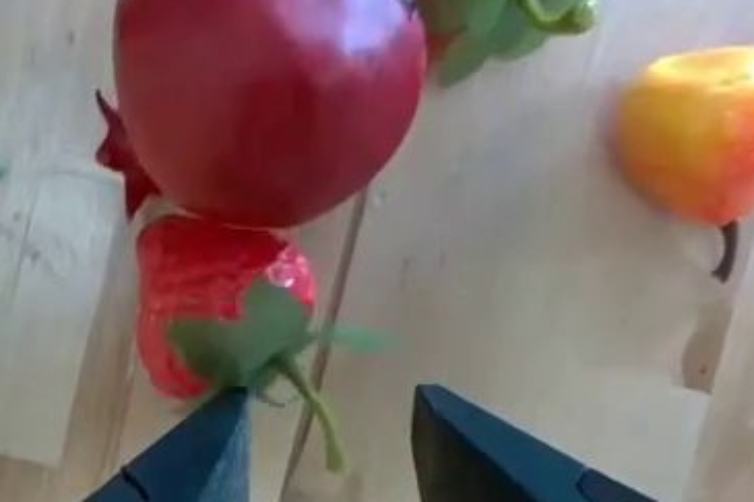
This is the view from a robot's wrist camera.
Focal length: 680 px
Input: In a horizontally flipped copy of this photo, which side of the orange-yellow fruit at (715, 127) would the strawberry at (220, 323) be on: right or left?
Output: Right
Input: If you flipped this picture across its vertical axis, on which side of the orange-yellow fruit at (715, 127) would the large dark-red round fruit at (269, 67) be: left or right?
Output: Right
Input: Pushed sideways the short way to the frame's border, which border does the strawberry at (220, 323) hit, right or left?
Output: Left
